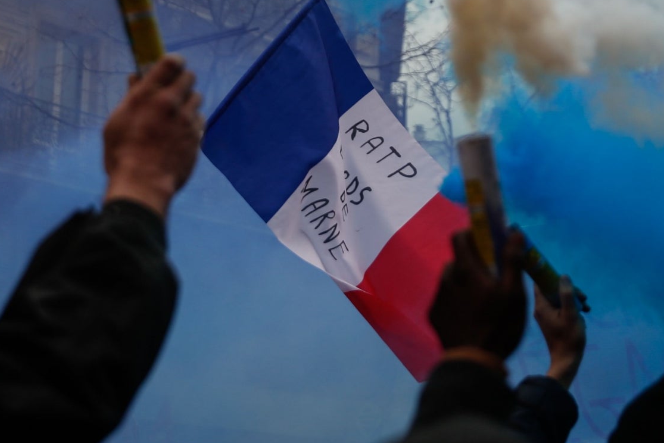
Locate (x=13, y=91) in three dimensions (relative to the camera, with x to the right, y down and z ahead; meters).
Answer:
(-3.25, -1.32, 13.67)

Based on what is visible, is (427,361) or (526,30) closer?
(427,361)

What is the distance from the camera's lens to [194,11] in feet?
40.0

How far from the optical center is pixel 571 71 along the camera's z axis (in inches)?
236

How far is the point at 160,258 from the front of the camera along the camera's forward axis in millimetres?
1491

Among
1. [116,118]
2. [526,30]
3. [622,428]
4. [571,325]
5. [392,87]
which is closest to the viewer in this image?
[116,118]

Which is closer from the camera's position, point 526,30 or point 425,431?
point 425,431

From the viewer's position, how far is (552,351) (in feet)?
9.90

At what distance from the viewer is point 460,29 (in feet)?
18.0

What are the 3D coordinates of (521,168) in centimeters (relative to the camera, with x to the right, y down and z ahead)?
(93, -26, 662)

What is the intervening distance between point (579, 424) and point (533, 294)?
4253 millimetres

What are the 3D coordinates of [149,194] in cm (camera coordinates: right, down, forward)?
(-21, -3, 158)

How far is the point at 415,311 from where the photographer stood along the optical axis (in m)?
4.46

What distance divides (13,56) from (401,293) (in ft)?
33.4

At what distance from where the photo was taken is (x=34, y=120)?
13.8 m

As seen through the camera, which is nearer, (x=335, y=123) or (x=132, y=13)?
(x=132, y=13)

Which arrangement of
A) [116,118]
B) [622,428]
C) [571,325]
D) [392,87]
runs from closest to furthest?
[116,118]
[622,428]
[571,325]
[392,87]

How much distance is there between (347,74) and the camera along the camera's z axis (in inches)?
190

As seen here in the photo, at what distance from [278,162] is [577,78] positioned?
7.39 ft

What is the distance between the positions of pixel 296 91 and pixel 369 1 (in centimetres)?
610

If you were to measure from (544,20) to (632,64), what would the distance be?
774mm

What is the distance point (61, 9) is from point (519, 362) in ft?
25.2

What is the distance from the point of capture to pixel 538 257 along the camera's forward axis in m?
2.94
